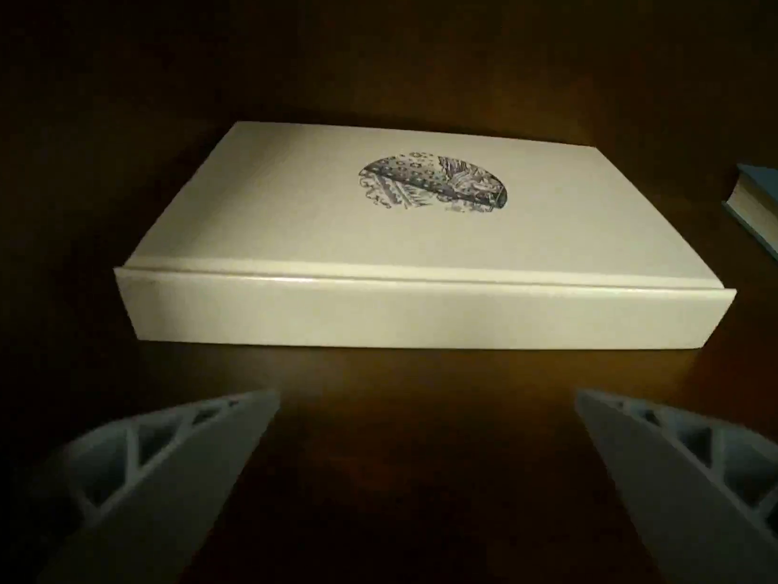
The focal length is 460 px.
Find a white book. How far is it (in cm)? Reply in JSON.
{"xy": [310, 235], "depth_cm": 17.9}
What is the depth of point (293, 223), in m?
0.186
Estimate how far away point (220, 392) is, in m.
0.154
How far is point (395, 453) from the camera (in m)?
0.144
